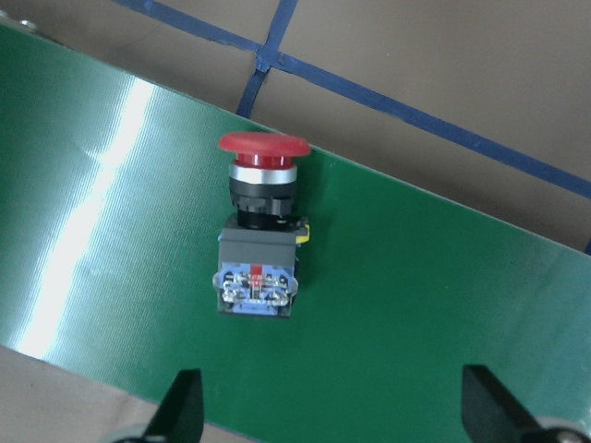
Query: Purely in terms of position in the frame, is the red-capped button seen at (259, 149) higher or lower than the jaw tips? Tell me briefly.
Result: In the frame, the red-capped button seen at (259, 149) appears higher than the jaw tips.
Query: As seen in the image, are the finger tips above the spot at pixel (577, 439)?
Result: Yes.
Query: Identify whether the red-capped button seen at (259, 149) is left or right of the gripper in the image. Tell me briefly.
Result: To center on the red-capped button seen at (259, 149), the arm must translate left.
